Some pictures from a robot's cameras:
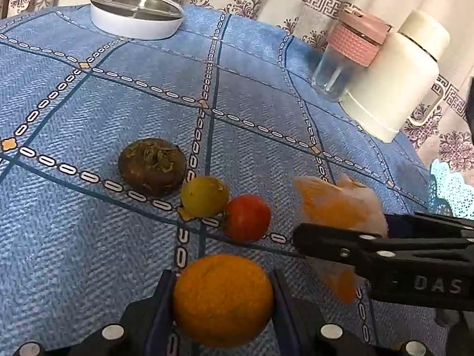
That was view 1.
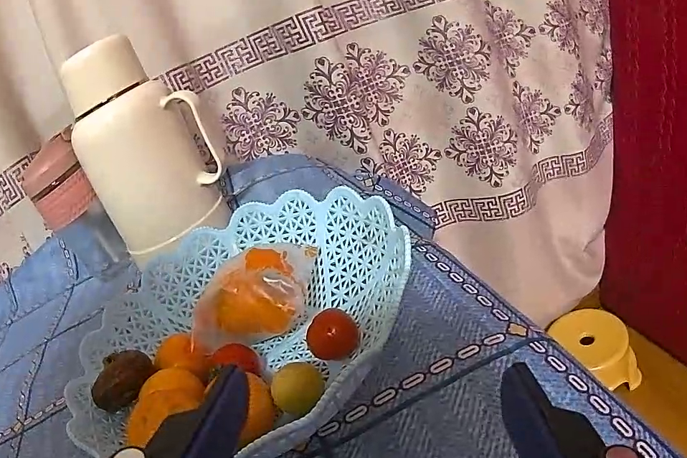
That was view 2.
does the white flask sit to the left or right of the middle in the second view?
Left.

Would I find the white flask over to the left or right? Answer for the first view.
Right.

